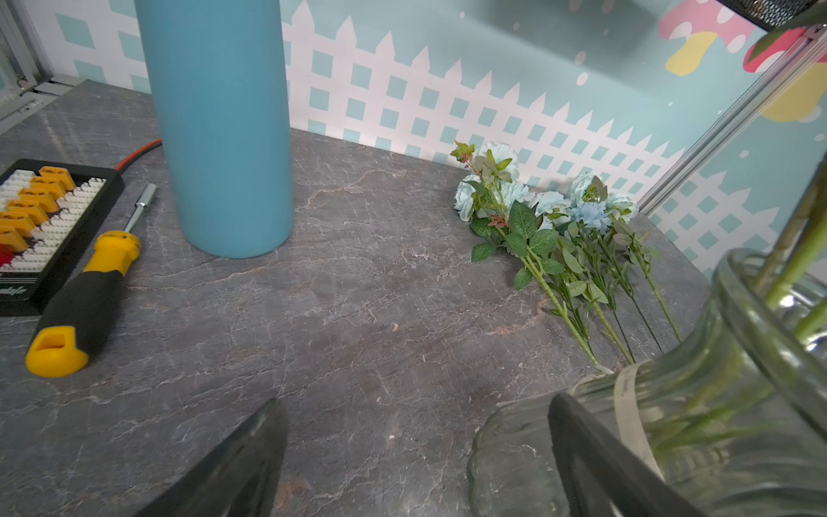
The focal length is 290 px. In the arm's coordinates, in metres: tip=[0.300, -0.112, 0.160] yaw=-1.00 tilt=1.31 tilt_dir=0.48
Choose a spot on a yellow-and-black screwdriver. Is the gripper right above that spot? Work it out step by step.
Yellow-and-black screwdriver: at (79, 316)
Going straight down, the gripper lands at: (347, 500)
Gap right in the picture ≈ -0.190 m
Gap up in the picture ≈ 0.073 m
Picture right, in the arm's axes = (cos(yaw), sin(yaw)) = (cos(-1.00), sin(-1.00)) = (0.540, -0.841)
Picture up, in the arm's axes = (-sin(yaw), cos(yaw)) = (0.841, 0.540)
Move = gap right × picture right + gap up × picture up = -0.190 × (0.540, -0.841) + 0.073 × (0.841, 0.540) = (-0.041, 0.199) m
Target = tip + move = (0.300, -0.112) + (-0.041, 0.199) = (0.259, 0.087) m
Distance to move = √((-0.041)² + 0.199²) = 0.203 m
Lined up (within 0.02 m)? 0.203 ≥ 0.02, so no
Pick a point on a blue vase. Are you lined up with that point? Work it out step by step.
Blue vase: at (213, 47)
Going straight down, the gripper lands at: (347, 500)
Gap right in the picture ≈ -0.135 m
Gap up in the picture ≈ 0.162 m
Picture right, in the arm's axes = (cos(yaw), sin(yaw)) = (cos(-1.00), sin(-1.00)) = (0.540, -0.841)
Picture up, in the arm's axes = (-sin(yaw), cos(yaw)) = (0.841, 0.540)
Move = gap right × picture right + gap up × picture up = -0.135 × (0.540, -0.841) + 0.162 × (0.841, 0.540) = (0.063, 0.201) m
Target = tip + move = (0.300, -0.112) + (0.063, 0.201) = (0.363, 0.089) m
Distance to move = √(0.063² + 0.201²) = 0.211 m
Lined up (within 0.02 m)? 0.211 ≥ 0.02, so no
